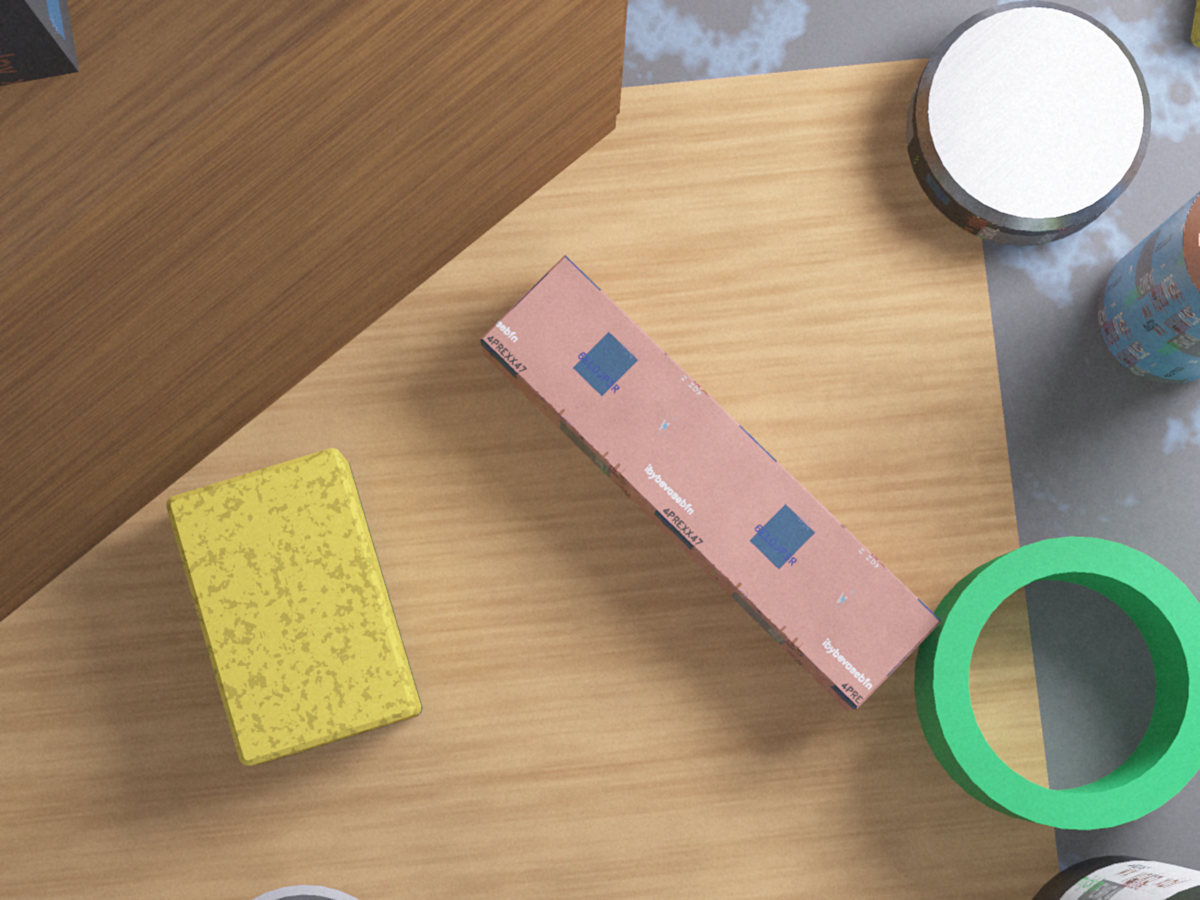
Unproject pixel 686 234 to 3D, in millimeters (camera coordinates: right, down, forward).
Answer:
(32, -80, 894)

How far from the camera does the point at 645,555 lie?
34.67 inches

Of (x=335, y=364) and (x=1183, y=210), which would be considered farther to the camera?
(x=335, y=364)

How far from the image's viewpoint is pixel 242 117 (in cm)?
57.4

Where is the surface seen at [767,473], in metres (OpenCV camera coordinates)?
(0.059, 0.008, 0.846)

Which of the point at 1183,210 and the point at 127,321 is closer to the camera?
the point at 127,321

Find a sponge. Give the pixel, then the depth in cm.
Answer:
(293, 607), 83.8 cm

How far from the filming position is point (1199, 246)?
0.760 m

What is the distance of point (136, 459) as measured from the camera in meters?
0.806

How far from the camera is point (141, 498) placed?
0.865 metres

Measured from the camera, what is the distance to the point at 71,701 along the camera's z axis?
2.862 feet

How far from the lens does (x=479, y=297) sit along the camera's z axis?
0.891 metres

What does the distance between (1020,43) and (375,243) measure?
25.2cm

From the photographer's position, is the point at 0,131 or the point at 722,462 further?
the point at 722,462

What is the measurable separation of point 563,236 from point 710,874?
23.9 cm

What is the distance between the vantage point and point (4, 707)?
0.872m

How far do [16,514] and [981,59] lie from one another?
0.375 metres

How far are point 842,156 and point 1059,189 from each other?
0.084 m
